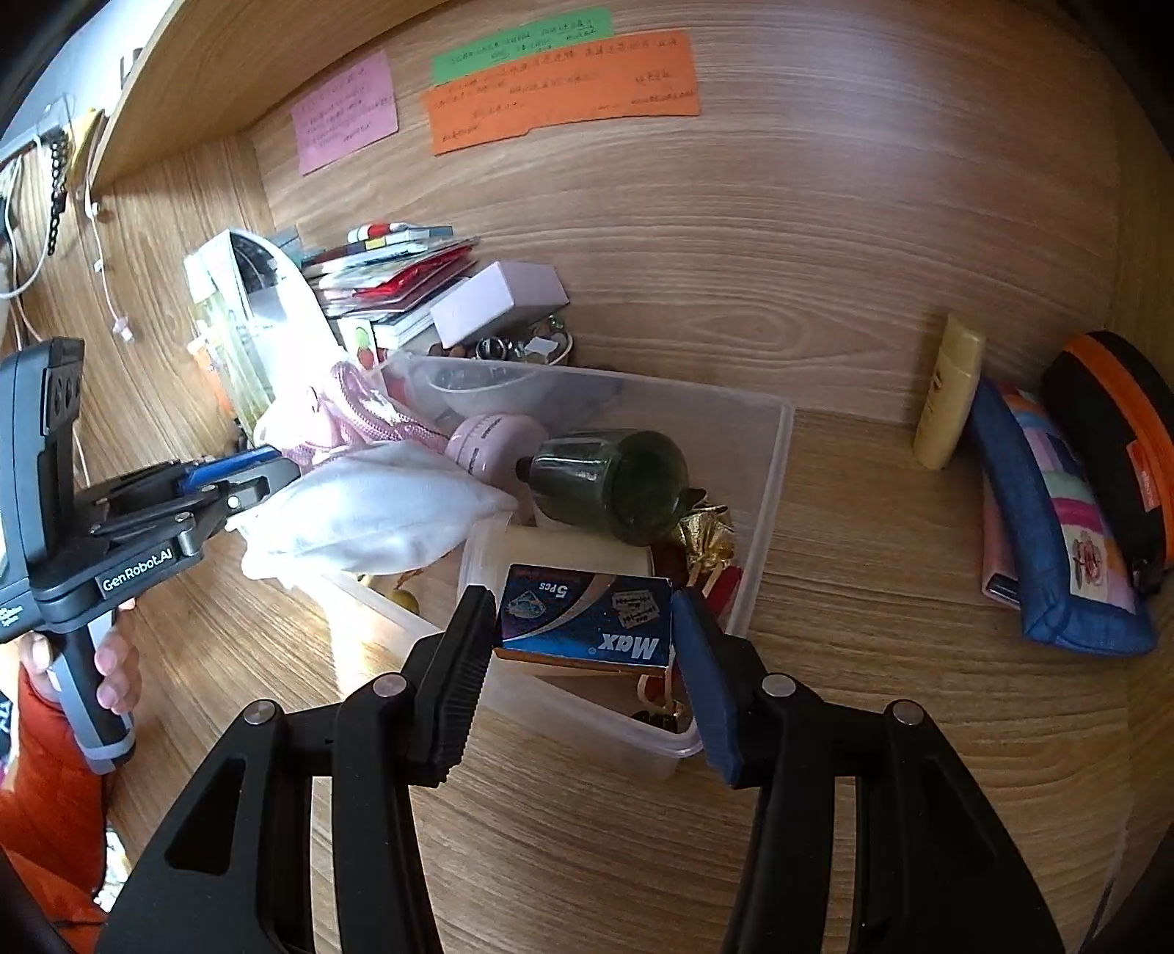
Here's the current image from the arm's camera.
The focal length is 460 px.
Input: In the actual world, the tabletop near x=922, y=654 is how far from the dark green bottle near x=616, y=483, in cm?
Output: About 16.8 cm, straight-line.
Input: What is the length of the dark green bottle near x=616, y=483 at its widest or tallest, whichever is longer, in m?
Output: About 0.063 m, I think.
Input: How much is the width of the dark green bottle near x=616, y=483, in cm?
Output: 3.7 cm, roughly.
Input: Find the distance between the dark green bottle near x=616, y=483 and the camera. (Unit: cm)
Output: It's roughly 15.0 cm from the lens.
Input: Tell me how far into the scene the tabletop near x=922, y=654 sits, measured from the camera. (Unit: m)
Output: 0.157 m from the camera.
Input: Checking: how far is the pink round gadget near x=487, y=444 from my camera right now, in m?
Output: Somewhere near 0.214 m.
